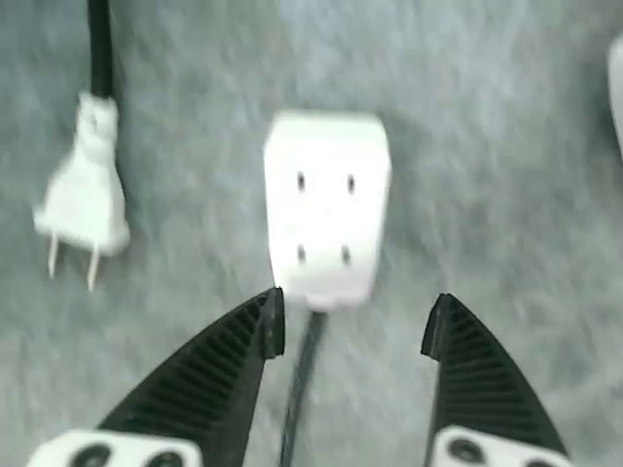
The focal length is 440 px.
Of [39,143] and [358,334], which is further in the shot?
[358,334]

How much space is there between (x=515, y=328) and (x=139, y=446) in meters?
0.142

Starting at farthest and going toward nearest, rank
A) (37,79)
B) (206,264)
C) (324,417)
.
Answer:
(324,417) > (206,264) > (37,79)

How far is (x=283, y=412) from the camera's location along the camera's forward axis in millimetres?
178

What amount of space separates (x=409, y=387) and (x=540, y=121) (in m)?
0.109

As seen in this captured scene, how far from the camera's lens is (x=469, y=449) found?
0.075 m

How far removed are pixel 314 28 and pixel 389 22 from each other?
0.88 inches

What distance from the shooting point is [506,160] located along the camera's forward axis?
0.148 metres

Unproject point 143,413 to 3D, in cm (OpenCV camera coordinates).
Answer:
(-3.0, 3.4, 8.1)

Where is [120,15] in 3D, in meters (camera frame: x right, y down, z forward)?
(-0.052, -0.060, 0.124)

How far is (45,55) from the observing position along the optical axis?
126mm

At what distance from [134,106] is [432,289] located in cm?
11.7

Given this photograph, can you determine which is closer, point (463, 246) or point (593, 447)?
point (463, 246)

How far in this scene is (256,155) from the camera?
0.462ft

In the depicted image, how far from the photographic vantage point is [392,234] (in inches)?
6.05

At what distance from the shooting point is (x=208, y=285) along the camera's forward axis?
155 mm

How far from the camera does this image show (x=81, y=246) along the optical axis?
0.148m

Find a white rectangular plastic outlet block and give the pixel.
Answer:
(325, 204)
